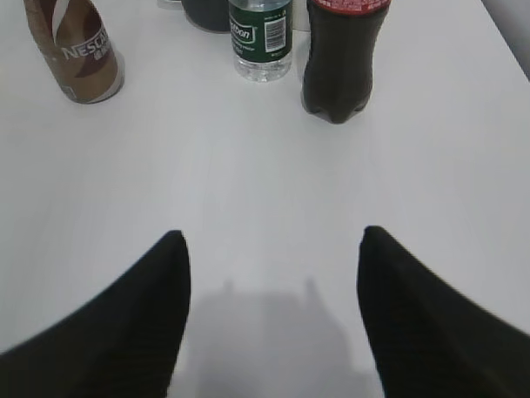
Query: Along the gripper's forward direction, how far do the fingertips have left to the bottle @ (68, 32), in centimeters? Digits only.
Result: 25.0
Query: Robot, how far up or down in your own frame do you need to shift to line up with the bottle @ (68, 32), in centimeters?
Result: up: 3.5
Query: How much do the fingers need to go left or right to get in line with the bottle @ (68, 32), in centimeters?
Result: left: 15.5
